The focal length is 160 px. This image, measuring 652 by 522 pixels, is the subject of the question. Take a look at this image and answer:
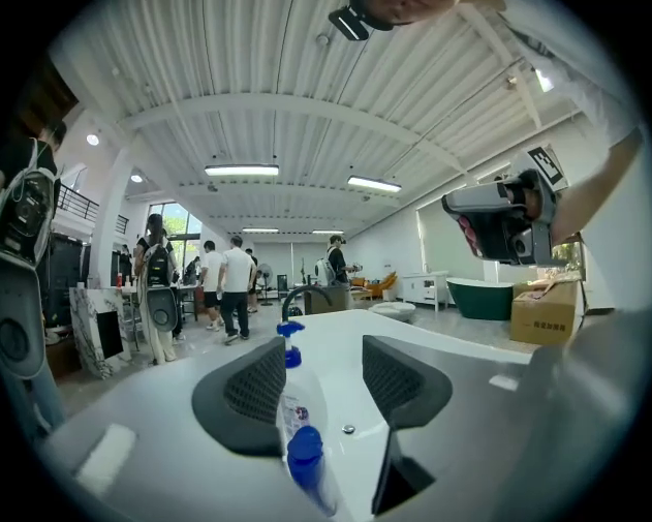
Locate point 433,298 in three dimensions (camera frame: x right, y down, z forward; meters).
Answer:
(2.253, 0.783, 2.847)

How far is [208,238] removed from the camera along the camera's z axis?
5015 millimetres

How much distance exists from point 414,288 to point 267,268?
4.398m

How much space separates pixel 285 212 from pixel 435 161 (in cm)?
403.0

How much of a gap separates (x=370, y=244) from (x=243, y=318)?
4800mm

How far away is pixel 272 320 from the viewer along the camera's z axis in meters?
3.232

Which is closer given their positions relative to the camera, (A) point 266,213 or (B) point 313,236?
(A) point 266,213

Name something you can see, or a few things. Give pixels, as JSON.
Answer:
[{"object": "bottle", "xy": [303, 456]}]

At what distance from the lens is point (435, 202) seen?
3258 millimetres

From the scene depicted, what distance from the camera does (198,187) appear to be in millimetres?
2570

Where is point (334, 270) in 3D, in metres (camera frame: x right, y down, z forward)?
(0.128, 0.145, 2.412)

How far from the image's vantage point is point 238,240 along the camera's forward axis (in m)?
2.174

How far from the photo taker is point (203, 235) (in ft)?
16.435

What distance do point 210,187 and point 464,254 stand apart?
5140mm

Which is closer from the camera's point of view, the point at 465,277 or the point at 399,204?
the point at 465,277

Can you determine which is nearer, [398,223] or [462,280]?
[462,280]

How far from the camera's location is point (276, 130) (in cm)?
174.1

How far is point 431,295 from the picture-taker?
9.519 ft
